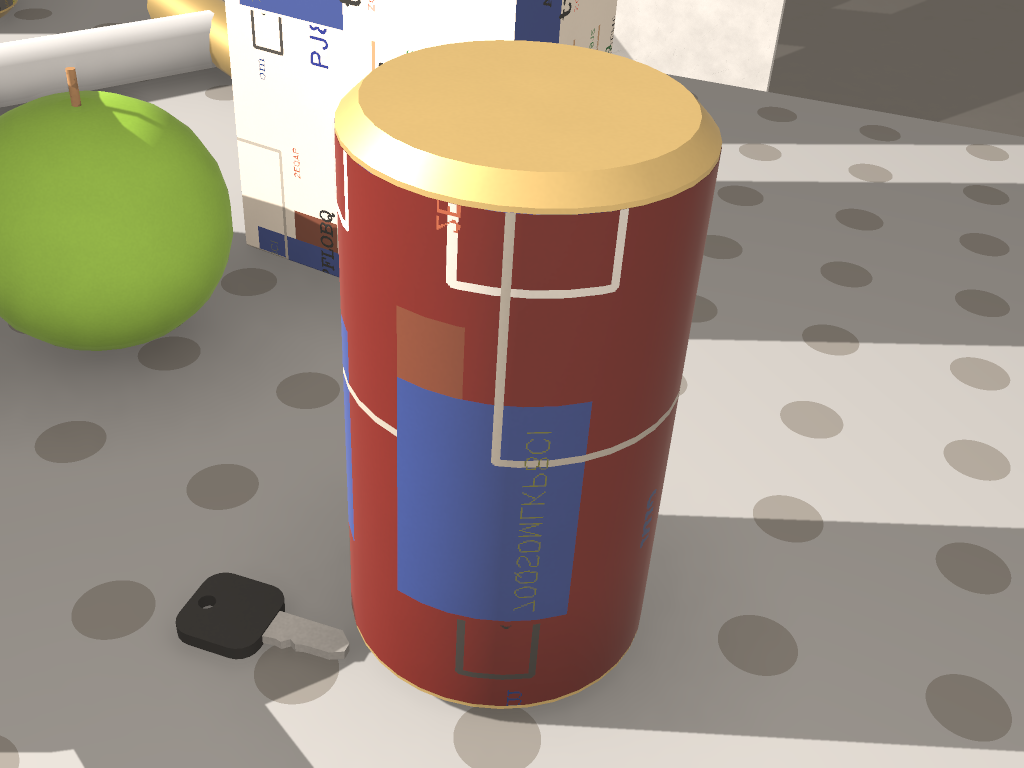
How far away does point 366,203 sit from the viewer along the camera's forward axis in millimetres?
182

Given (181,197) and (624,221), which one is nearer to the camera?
(624,221)

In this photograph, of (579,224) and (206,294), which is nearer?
(579,224)

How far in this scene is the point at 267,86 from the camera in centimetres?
35.4

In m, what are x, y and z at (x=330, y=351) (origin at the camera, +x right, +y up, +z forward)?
(-0.055, 0.010, 0.345)

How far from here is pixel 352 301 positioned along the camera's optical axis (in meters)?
0.199

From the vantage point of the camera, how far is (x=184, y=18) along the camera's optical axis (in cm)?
50.5

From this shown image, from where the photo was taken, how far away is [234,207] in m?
0.417

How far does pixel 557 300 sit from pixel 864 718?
126mm

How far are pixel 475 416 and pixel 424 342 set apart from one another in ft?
0.051

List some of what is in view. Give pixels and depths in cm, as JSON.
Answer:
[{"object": "key", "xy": [251, 621], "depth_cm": 25.1}]

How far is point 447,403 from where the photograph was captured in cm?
19.2

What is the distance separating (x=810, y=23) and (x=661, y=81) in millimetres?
3620

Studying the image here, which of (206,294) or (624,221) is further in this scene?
(206,294)

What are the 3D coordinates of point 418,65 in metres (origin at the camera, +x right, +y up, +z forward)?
(-0.017, 0.057, 0.203)

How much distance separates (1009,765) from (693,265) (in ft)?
0.423

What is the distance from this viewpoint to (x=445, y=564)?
0.214 m

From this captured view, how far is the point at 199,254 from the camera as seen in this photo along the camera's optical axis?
0.316 m
